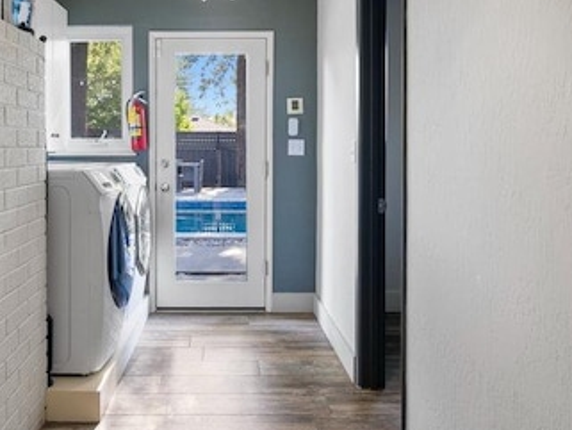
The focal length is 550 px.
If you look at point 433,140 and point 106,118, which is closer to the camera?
point 433,140

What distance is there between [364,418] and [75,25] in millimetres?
3025

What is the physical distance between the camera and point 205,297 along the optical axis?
4.02 meters

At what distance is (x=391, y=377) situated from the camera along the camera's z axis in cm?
303

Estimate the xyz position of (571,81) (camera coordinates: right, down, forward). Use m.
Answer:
(0.51, -0.25, 1.05)

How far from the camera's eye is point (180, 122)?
381 centimetres

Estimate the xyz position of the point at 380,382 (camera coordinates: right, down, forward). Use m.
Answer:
(0.44, 0.80, 2.88)

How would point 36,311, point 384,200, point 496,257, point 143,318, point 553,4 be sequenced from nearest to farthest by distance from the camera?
1. point 553,4
2. point 496,257
3. point 36,311
4. point 384,200
5. point 143,318

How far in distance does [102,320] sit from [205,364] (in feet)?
2.66

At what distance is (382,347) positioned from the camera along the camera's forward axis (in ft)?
9.37

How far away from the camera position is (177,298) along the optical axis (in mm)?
3989

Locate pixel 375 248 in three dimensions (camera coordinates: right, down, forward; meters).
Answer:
(0.42, 0.15, 2.79)

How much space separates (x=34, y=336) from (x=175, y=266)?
176 centimetres

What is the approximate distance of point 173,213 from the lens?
12.7 feet

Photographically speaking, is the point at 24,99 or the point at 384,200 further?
the point at 384,200

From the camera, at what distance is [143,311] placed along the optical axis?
3569 mm

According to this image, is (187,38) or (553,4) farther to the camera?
(187,38)

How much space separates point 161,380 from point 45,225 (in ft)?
3.37

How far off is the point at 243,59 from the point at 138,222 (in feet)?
4.80

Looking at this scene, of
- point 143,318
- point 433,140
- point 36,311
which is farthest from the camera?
point 143,318

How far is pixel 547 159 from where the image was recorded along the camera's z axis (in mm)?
1136

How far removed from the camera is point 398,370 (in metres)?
3.11

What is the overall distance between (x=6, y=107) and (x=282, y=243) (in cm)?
244
